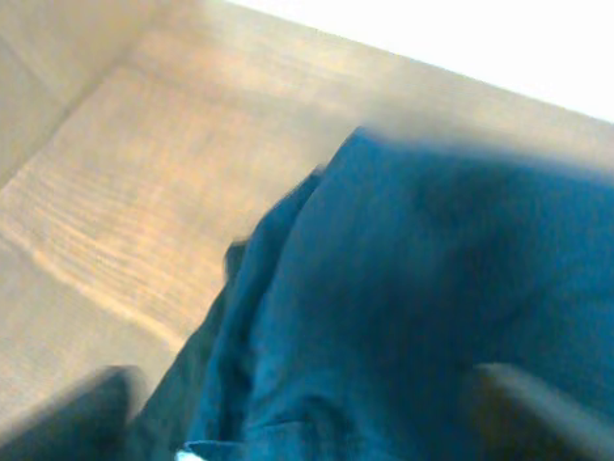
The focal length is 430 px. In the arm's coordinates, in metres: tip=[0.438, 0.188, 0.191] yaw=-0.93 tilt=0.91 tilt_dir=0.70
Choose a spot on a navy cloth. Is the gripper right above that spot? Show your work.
Navy cloth: at (443, 259)
Spot straight below the gripper: (324, 416)
Gap right in the image ~ 0.068 m
Gap up in the image ~ 0.081 m
Image right, in the arm's axes = (cos(yaw), sin(yaw)) = (cos(-0.93), sin(-0.93)) = (0.598, -0.802)
Image up, in the arm's axes = (-sin(yaw), cos(yaw)) = (0.802, 0.598)
Move = gap right * image right + gap up * image up = 0.068 * (0.598, -0.802) + 0.081 * (0.802, 0.598) = (0.106, -0.006) m
New position = tip + move = (0.438, 0.188) + (0.106, -0.006) = (0.544, 0.182) m
Length of the move = sqrt(0.106**2 + (-0.006)**2) = 0.106 m
Lined up (within 0.02 m)? 0.106 >= 0.02, so no
